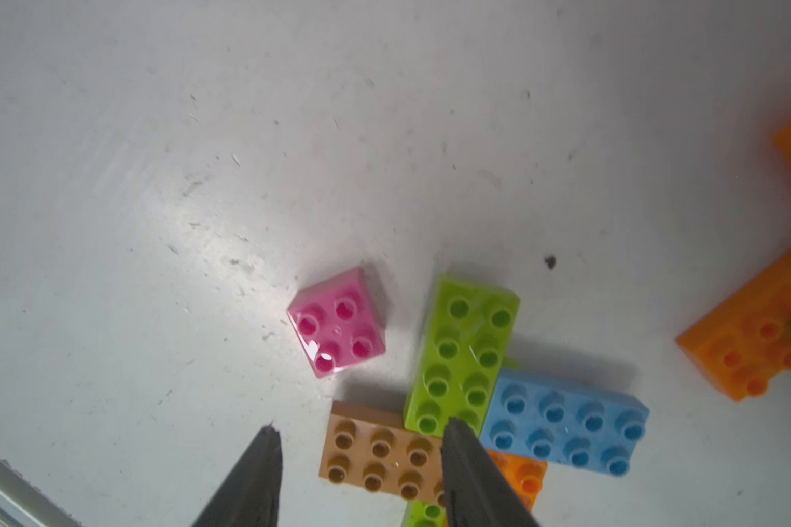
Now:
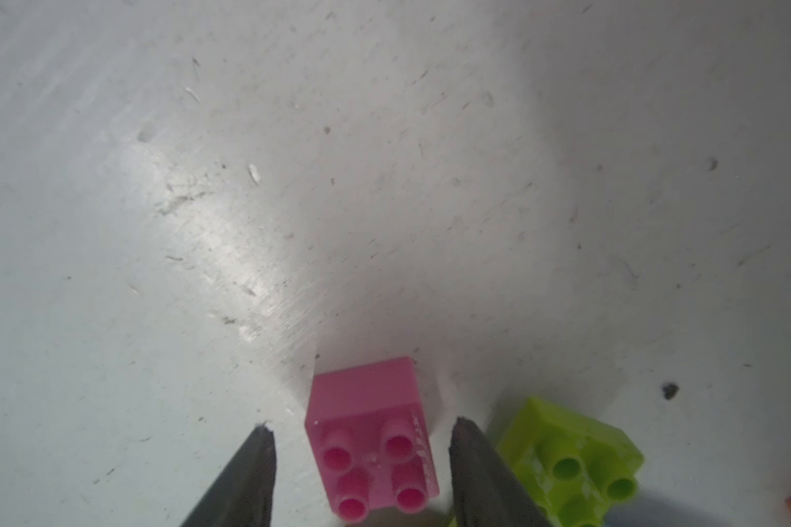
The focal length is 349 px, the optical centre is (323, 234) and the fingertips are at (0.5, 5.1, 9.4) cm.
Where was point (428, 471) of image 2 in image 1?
[374, 335]
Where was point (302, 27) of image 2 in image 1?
[251, 65]
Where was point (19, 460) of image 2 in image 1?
[108, 393]
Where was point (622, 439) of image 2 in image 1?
[507, 291]
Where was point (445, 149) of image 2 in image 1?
[351, 120]
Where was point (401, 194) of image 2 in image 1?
[329, 154]
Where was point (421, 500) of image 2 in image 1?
[373, 354]
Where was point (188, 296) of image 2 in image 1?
[206, 249]
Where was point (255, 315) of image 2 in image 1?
[250, 255]
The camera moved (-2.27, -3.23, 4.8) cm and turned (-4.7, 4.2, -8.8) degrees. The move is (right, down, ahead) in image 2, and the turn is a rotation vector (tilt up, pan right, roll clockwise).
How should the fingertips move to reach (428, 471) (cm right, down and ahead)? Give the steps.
Same point in image 1: (374, 335)
Lens distortion: small
With the camera's turn undone = (374, 335) rotated by (4.7, -4.2, 8.8) degrees = (334, 309)
Parallax in y = 309 - 471 = -162 px
Pixels from centre = 309 - 234 = 75 px
Depth = (focal length * move down - pixels from centre * move ahead) / parallax = (349 * (-3.23) - 75 * 4.8) / (-162) = (-1127.27 - 360) / (-162) = -1487.27 / (-162) = 9.2 cm
Right of the camera ~ 2.8 cm
Down from the camera ~ 5.8 cm
From the fingertips = (right, down, depth) - fingertips = (2.8, 5.8, 9.2) - (0.5, 5.1, 9.4) = (2.3, 0.7, -0.2) cm
Between the fingers? maybe
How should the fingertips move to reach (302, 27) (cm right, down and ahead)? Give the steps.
Same point in image 1: (251, 65)
Lens distortion: small
With the camera's turn undone = (251, 65) rotated by (4.7, -4.2, 8.8) degrees = (251, 13)
Parallax in x = 251 - 302 = -51 px
Pixels from centre = 251 - 323 = -72 px
Depth = (focal length * move right - pixels from centre * move ahead) / parallax = (349 * (-2.27) - (-72) * 4.8) / (-51) = (-792.23 - (-345.6)) / (-51) = -446.63 / (-51) = 8.8 cm
Right of the camera ~ -0.5 cm
Down from the camera ~ -4.9 cm
From the fingertips = (right, down, depth) - fingertips = (-0.5, -4.9, 8.8) - (0.5, 5.1, 9.4) = (-1.0, -10.0, -0.6) cm
Between the fingers? no
